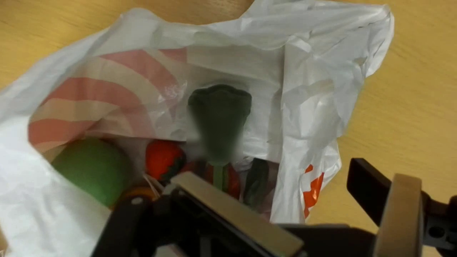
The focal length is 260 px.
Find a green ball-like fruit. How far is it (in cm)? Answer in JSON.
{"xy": [91, 162], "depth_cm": 28.2}
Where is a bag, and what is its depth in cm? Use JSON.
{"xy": [300, 49], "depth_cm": 26.0}
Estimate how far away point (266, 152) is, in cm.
30.5
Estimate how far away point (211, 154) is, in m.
0.27
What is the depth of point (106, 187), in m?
0.29
